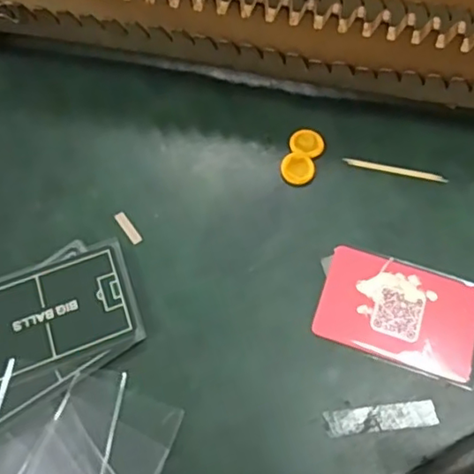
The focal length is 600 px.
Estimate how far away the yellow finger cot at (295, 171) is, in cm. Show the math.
Opposite edges: (279, 169), (315, 169)
Physical size ≈ 2.2 cm
Size in pixels = 315 - 279 = 36 px
Depth = focal length · physical size / size in pixels = 600 · 2.2 / 36 = 36.7 cm
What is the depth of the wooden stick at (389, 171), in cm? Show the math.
Opposite edges: (343, 161), (447, 180)
Physical size ≈ 6.6 cm
Size in pixels = √((447 - 343)² + (180 - 161)²) = 106 px
Depth = focal length · physical size / size in pixels = 600 · 6.6 / 106 = 37.4 cm
